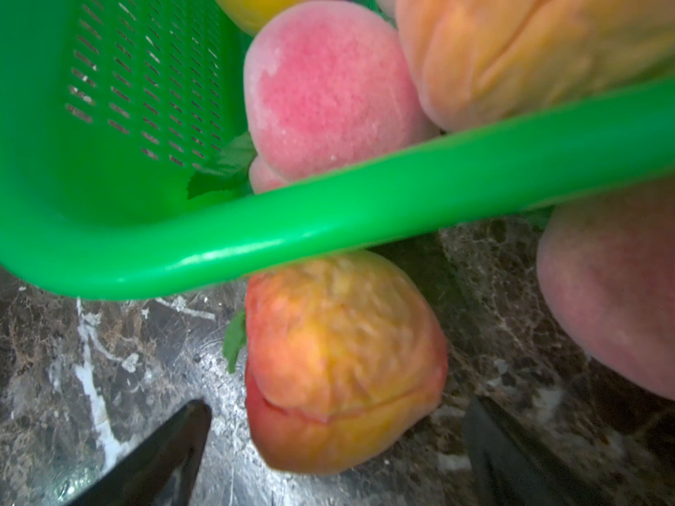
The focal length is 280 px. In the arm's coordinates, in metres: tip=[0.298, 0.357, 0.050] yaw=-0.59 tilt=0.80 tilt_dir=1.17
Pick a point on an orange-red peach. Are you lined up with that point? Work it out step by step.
Orange-red peach: at (343, 363)
Where the gripper would land if lowered straight down: (340, 412)
Error right in the image ≈ 0.005 m
Error up in the image ≈ 0.016 m
Image right, in the arm's axes = (cos(yaw), sin(yaw)) = (cos(-0.59), sin(-0.59)) = (0.831, -0.556)
Image up, in the arm's axes = (-sin(yaw), cos(yaw)) = (0.556, 0.831)
Move = error right × image right + error up × image up = 0.005 × (0.831, -0.556) + 0.016 × (0.556, 0.831) = (0.013, 0.011) m
New position = tip + move = (0.298, 0.357) + (0.013, 0.011) = (0.311, 0.368) m
Length of the move = √(0.013² + 0.011²) = 0.017 m
Lined up (within 0.02 m)? 0.017 < 0.02, so yes
